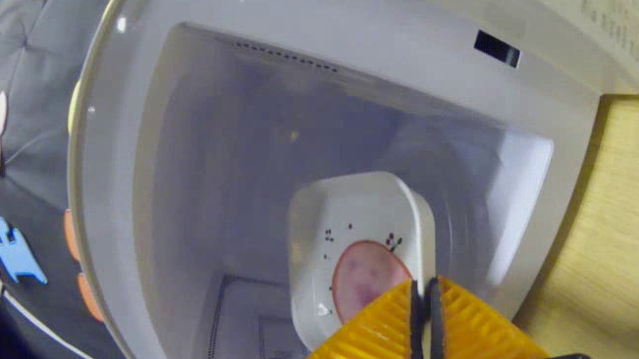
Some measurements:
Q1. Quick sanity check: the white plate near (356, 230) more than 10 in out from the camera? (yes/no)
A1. No.

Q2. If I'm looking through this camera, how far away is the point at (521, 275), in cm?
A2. 18.7 cm.

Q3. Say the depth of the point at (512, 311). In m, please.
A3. 0.201 m.

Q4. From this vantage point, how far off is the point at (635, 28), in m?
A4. 0.091 m.

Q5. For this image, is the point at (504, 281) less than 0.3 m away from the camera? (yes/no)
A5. Yes.

